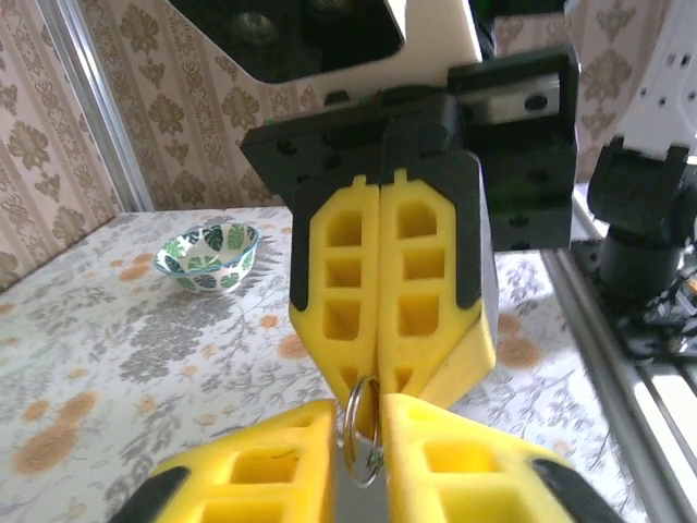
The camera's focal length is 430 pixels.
> sideways offset the patterned bowl seen at (214, 272) vs gripper
Spell it out.
one hundred fifty-five millimetres to the left
> What's the range from the camera to the patterned bowl seen at (214, 272)? Spell it out.
four hundred sixty-five millimetres
